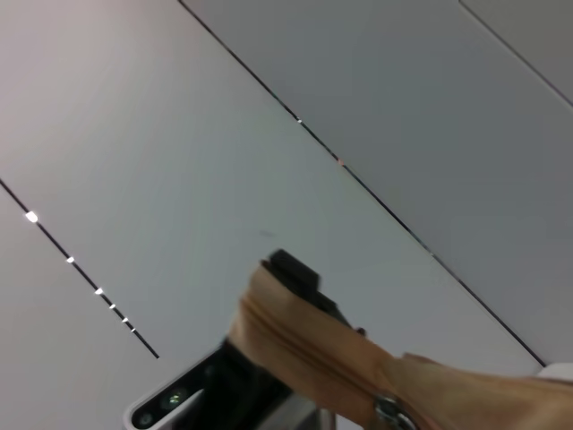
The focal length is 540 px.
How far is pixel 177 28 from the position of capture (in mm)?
977

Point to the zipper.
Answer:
(304, 345)

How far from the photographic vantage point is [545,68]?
53.4 centimetres

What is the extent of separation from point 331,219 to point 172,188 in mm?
267

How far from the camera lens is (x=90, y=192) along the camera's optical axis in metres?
0.87

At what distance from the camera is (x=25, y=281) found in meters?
0.81

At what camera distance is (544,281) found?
29.62 inches

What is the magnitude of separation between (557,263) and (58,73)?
829mm

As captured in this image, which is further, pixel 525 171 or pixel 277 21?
pixel 277 21

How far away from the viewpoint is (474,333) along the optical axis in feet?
2.86

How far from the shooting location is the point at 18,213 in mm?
842

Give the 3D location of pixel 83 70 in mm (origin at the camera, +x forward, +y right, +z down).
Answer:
(935, -357, -250)

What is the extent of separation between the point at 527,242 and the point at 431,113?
21.6 cm

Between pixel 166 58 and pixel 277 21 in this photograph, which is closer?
pixel 277 21

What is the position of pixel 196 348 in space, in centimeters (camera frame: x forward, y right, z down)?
(81.2, -14.3, 19.7)

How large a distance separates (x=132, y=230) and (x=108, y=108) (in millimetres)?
220

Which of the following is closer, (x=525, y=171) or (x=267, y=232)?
(x=525, y=171)

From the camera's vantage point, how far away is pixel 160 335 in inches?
31.93
